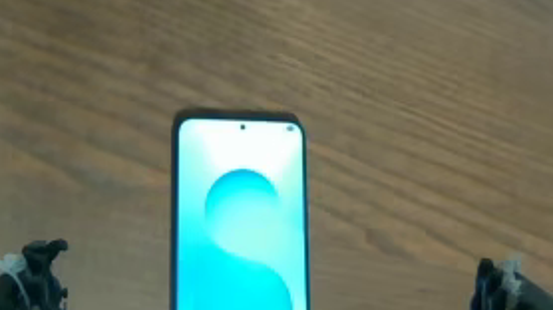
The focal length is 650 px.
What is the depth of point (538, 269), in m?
0.428
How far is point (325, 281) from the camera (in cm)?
36.2
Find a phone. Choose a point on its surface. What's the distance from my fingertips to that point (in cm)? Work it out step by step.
Where the fingertips would meet: at (265, 306), depth ≈ 9.5 cm
Phone: at (237, 253), depth ≈ 33.6 cm
Ahead = object depth − fingertip depth = 33.6 − 9.5 = 24.1 cm
Right of the fingertips ≈ -1.7 cm
Down from the fingertips ≈ 5.7 cm
Straight-line distance = √(ahead² + right² + down²) = √(24.1² + (-1.7)² + 5.7²) = 24.8 cm
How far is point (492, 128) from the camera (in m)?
0.435
